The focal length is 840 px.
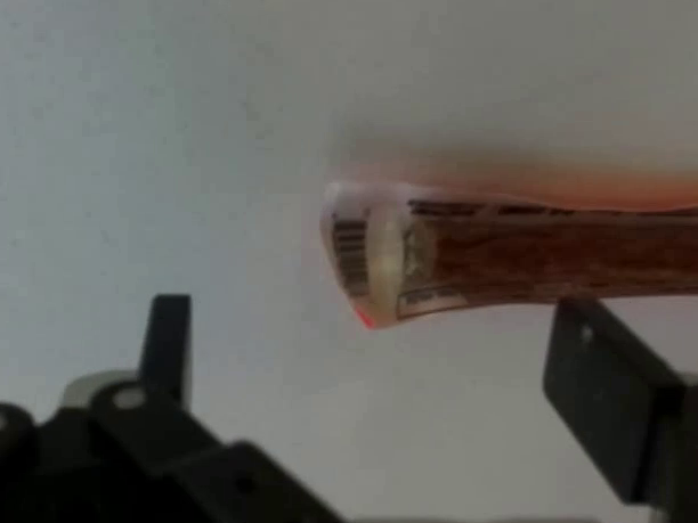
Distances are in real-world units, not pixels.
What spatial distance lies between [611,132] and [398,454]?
0.105m

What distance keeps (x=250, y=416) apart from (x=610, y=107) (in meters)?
0.119

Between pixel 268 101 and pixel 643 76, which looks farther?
pixel 643 76

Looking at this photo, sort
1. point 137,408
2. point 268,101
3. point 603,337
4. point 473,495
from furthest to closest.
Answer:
point 473,495 → point 268,101 → point 603,337 → point 137,408

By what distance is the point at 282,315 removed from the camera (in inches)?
7.99

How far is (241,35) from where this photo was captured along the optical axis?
16.4 cm

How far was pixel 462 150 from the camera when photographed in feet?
0.673

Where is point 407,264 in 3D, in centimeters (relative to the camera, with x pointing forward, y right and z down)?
(19.6, 1.3, 0.1)

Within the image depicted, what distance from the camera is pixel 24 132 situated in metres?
0.152

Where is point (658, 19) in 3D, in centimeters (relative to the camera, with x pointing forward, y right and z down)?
(21.5, 7.3, -5.8)

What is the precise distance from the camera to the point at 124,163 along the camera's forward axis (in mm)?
165

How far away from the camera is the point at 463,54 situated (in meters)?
0.192

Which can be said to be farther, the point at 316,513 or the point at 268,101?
the point at 268,101

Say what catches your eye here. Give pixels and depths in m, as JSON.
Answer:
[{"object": "long narrow packet", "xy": [654, 253], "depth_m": 0.245}]

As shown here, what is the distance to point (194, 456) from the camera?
101 millimetres

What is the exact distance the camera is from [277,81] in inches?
6.82

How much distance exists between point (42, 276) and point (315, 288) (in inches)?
2.61

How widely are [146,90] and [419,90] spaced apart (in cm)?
6.3
